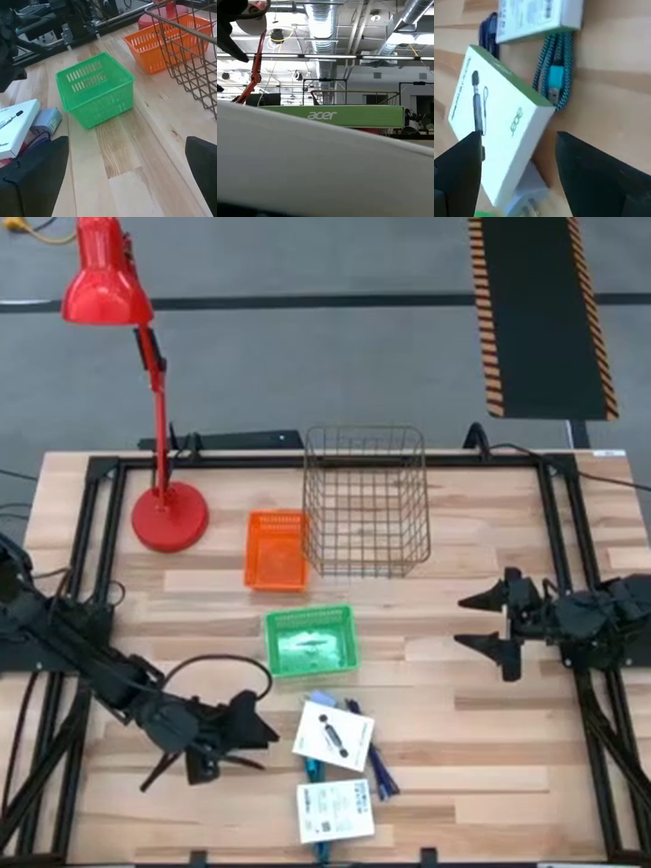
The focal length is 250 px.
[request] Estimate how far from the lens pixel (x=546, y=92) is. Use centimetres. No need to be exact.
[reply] That's 20 centimeters.
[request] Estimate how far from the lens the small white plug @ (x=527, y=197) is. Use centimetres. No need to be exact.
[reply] That's 20 centimeters.
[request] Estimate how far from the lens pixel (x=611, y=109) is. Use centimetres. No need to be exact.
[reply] That's 17 centimeters.
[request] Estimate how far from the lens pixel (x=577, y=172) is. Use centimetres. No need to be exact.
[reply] That's 9 centimeters.
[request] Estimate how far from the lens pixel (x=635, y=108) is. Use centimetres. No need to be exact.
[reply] That's 16 centimeters.
